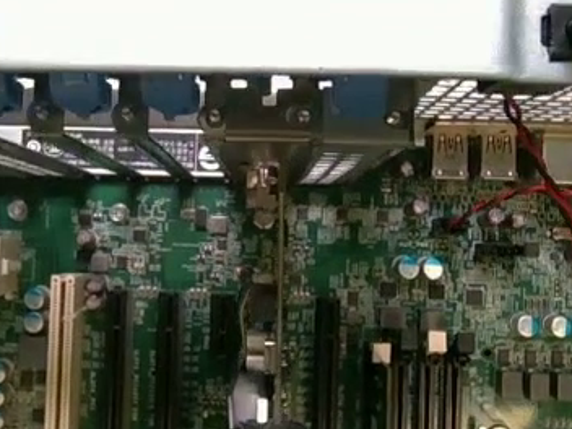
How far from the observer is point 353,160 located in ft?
0.579

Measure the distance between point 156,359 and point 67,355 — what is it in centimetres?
3.5

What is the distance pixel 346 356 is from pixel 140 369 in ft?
0.269

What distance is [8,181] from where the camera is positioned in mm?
252

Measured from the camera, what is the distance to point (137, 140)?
0.510 ft

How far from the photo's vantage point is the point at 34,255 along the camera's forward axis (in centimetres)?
25.2

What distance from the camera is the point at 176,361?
0.246 meters

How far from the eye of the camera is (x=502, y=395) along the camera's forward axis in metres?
0.252

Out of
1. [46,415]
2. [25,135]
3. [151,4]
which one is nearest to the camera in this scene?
[151,4]

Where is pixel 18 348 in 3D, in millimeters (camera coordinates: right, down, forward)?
(-107, 54, 247)

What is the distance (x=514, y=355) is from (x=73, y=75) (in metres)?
0.203

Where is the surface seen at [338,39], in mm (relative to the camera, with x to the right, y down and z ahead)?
(9, -29, 107)

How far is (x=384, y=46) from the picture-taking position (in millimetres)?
108

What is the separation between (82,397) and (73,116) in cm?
14.1

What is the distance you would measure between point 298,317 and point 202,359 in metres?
0.042

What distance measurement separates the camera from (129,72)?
0.352 ft

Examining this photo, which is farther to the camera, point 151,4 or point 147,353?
point 147,353

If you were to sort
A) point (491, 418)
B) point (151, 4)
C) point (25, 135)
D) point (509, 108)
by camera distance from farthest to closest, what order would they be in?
point (491, 418)
point (25, 135)
point (509, 108)
point (151, 4)

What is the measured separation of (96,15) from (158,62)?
0.044 ft

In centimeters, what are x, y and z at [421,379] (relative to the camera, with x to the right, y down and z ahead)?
(5.1, 6.3, 25.1)

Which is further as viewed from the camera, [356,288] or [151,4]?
[356,288]

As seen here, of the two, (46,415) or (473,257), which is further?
(473,257)

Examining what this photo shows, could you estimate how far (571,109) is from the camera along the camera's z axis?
206 mm
